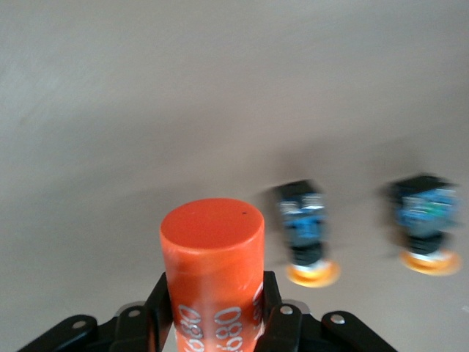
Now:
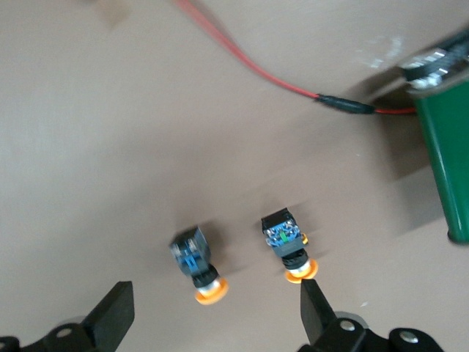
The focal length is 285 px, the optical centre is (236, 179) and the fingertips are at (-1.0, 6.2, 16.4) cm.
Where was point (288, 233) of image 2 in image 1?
[444, 205]
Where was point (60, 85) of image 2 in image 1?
out of view
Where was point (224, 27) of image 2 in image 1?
out of view
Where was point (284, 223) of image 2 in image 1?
[441, 190]
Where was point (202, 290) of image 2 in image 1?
[304, 268]
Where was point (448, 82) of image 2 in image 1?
out of view
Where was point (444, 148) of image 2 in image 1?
out of view
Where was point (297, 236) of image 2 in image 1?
[455, 212]
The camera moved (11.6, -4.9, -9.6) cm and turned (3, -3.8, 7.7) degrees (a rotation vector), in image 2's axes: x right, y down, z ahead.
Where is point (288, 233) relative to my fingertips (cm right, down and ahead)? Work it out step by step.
In image 1: (444, 205)
Lens distortion: small
With the camera's turn undone = (444, 205) rotated by (-3, 3.8, -7.7) degrees = (478, 191)
Disparity in x = 478 - 288 = 190 px
Pixels from centre = 478 - 236 = 242 px
Depth = (focal length * move right - pixels from centre * move ahead) / disparity = (285 * 11.6 - 242 * (-9.6)) / 190 = (3306 - (-2323.2)) / 190 = 5629.2 / 190 = 29.6 cm
Right of the camera = (x - centre x) * depth / focal length = (288 - 236) * 29.6 / 285 = 5.4 cm
Down from the camera = (y - centre y) * depth / focal length = (233 - 179) * 29.6 / 285 = 5.6 cm
From the fingertips = (right, down, depth) - fingertips = (5.4, 5.6, 29.6) - (-1.0, 6.2, 16.4) = (6.4, -0.6, 13.2) cm
Between the fingers? no
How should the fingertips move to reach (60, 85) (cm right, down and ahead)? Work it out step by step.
In image 1: out of view, so can't triangulate
Depth: about 26.4 cm
Right of the camera: about -16.5 cm
Down from the camera: about -8.8 cm
From the fingertips = (right, down, depth) - fingertips = (-16.5, -8.8, 26.4) - (-1.0, 6.2, 16.4) = (-15.5, -15.0, 10.0) cm
Between the fingers? no
